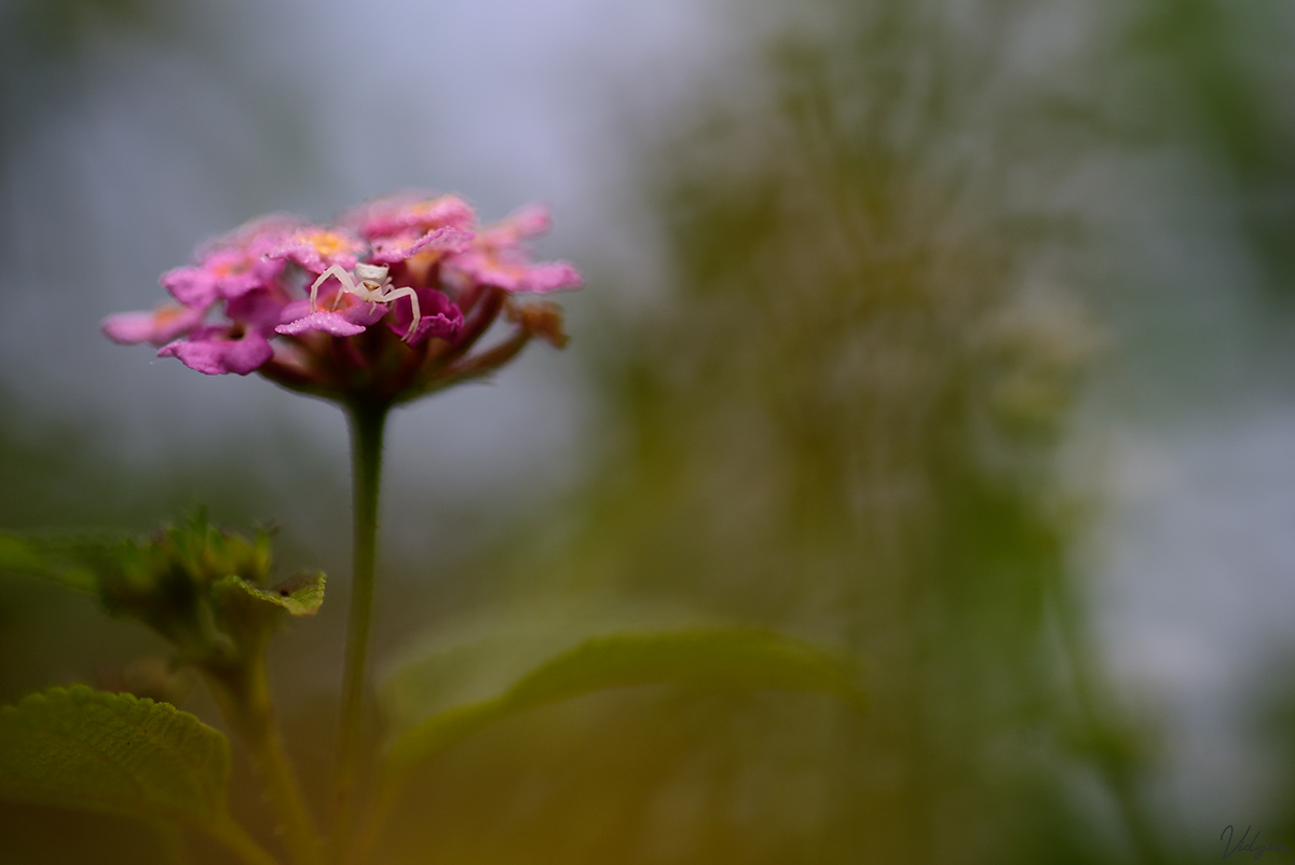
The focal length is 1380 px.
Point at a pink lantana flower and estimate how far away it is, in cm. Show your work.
Pixel: (352, 293)
Edge pixels: (104, 324), (577, 278)
Apparent span = sqrt((577 - 104)^2 + (324 - 278)^2) = 475 px
True span: about 3.2 cm
Depth = focal length * true span / apparent span = 1380 * 3.2 / 475 = 9.3 cm
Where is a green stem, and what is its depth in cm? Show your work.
Pixel: (358, 605)
Edge pixels: (343, 853), (370, 407)
Apparent span = sqrt((370 - 343)^2 + (853 - 407)^2) = 447 px
True span: about 2.9 cm
Depth = focal length * true span / apparent span = 1380 * 2.9 / 447 = 9.0 cm
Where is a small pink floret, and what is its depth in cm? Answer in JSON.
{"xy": [220, 351], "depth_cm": 8.8}
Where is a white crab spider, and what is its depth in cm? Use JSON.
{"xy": [368, 288], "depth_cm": 8.8}
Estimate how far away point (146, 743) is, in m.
0.08
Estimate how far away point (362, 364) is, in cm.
9.2
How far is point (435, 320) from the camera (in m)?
0.09
